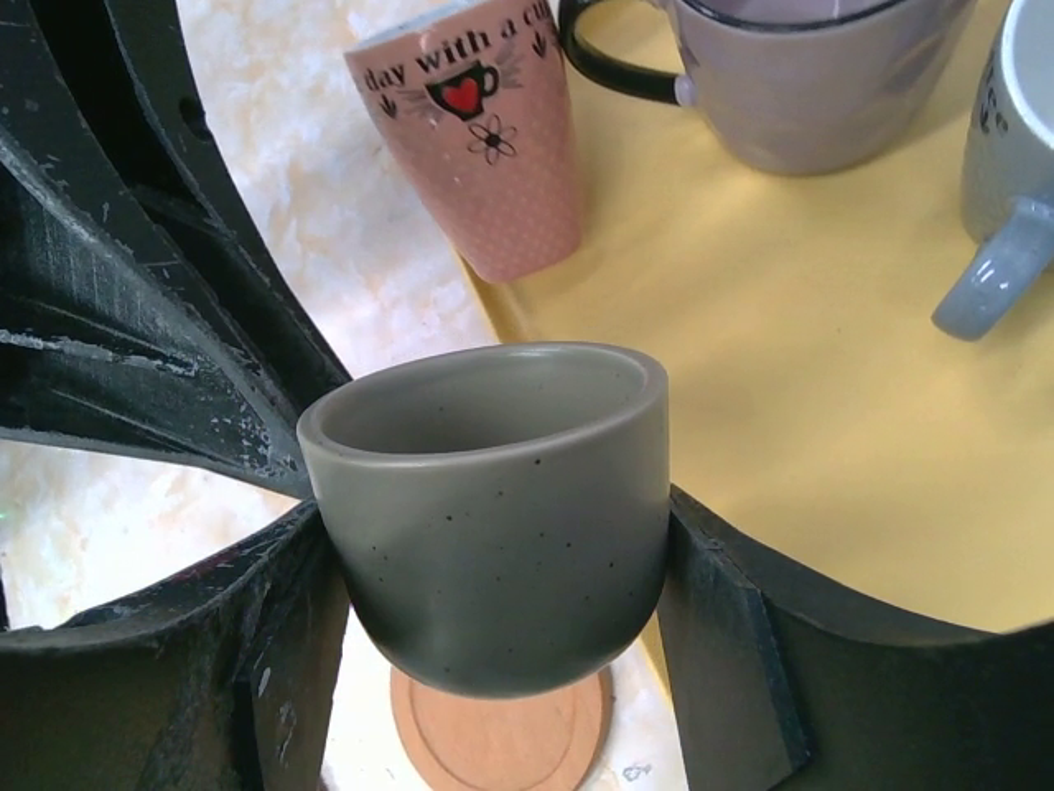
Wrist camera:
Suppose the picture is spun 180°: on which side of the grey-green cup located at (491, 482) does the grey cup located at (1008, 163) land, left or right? Left.
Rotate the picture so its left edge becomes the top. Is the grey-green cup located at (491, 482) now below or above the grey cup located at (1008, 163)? Above.
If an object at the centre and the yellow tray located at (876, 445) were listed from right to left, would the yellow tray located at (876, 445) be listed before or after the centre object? Before.
